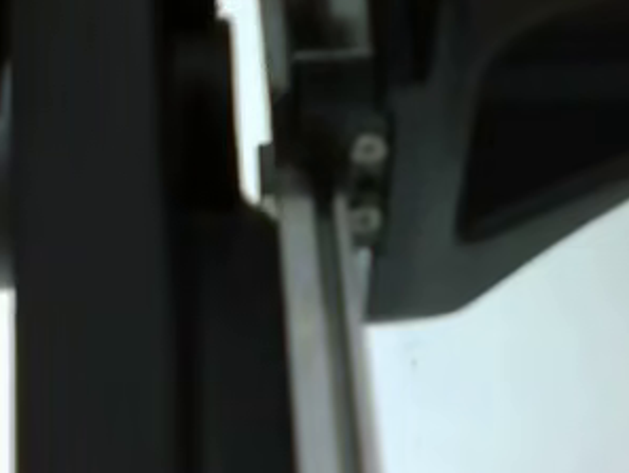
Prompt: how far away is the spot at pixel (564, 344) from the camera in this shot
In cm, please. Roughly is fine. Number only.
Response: 19

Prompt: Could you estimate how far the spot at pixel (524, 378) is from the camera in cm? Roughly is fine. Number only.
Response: 20

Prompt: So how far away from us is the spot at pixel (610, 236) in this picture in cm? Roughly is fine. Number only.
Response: 19

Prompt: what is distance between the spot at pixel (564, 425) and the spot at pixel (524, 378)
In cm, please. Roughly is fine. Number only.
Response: 1

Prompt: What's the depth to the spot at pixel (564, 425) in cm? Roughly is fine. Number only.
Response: 19

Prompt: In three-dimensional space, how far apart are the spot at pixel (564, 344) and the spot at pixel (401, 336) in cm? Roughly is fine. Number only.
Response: 3

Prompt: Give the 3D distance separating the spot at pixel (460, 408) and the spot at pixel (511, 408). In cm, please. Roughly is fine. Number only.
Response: 1

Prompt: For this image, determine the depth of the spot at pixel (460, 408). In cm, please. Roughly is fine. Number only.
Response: 20

